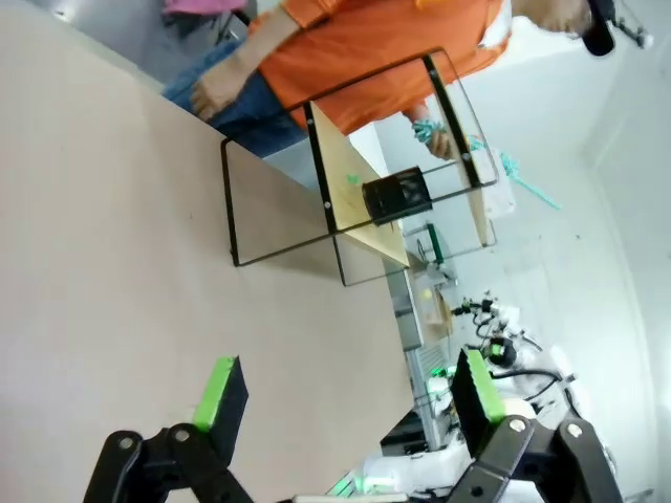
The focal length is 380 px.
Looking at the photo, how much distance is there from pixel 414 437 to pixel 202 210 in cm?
208.2

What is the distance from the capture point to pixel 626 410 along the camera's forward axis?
256.8cm

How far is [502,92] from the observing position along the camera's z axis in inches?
90.25

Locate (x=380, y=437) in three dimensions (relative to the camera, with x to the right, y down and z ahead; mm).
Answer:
(104, 419, 811)

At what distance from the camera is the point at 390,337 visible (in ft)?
3.578

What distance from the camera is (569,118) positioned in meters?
2.546

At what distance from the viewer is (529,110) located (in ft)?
8.124

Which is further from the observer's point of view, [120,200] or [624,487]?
[624,487]

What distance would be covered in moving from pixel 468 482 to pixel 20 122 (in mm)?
402

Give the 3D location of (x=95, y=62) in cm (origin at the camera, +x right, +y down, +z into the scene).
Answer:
(-28.4, -23.1, 34.5)

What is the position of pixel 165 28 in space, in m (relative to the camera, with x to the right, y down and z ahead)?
(-0.973, -1.305, 1.743)

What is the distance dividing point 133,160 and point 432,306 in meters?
2.068

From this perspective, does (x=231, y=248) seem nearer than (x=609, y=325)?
Yes

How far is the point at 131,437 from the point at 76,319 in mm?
248

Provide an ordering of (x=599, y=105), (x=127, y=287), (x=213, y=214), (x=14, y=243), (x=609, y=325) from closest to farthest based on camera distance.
(x=14, y=243), (x=127, y=287), (x=213, y=214), (x=599, y=105), (x=609, y=325)

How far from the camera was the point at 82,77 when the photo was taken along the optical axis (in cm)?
32.4

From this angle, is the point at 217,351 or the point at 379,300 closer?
the point at 217,351

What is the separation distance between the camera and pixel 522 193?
3360 mm

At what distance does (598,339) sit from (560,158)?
1.764 m

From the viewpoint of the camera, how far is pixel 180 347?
1.251 ft

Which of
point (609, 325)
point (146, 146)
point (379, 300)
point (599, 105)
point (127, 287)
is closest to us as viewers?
point (127, 287)

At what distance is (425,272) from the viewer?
7.433 feet

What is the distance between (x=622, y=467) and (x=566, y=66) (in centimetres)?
351.9
